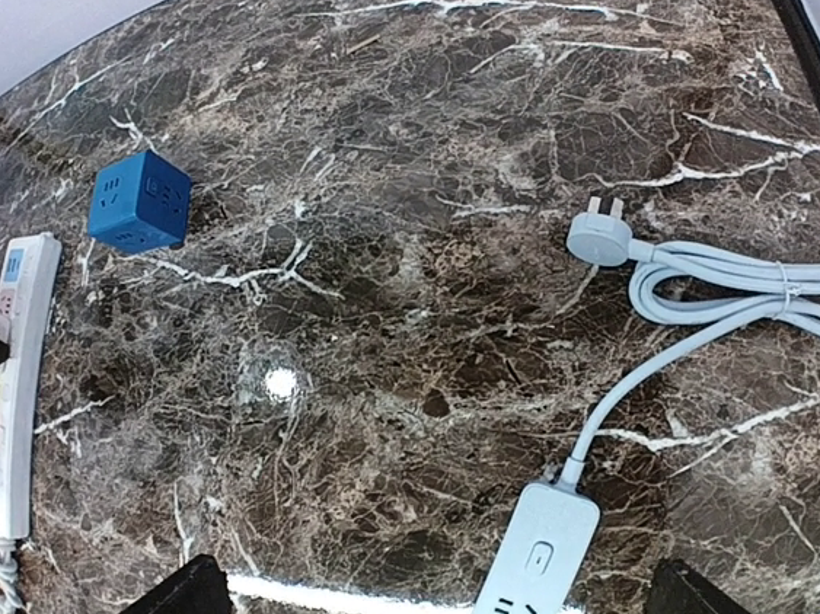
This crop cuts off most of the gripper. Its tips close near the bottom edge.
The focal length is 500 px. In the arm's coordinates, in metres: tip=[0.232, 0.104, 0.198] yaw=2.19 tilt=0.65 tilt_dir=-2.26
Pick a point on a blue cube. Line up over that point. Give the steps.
Blue cube: pixel (139, 211)
Spot straight below the gripper: (506, 488)
Offset right in the image ≈ -0.246 m
Offset up in the image ≈ 0.182 m
Image right, in the arm's axes = (cos(yaw), sin(yaw)) = (cos(2.19), sin(2.19)) = (-0.580, 0.814)
Image up, in the arm's axes = (-sin(yaw), cos(yaw)) = (-0.814, -0.580)
Move = offset right × image right + offset up × image up = -0.246 × (-0.580, 0.814) + 0.182 × (-0.814, -0.580) = (-0.005, -0.306) m
Goal = tip + move = (0.232, 0.104) + (-0.005, -0.306) = (0.227, -0.202) m
Length of the move = √((-0.005)² + (-0.306)²) = 0.306 m
Already lined up (within 0.02 m)? 0.306 ≥ 0.02, so no
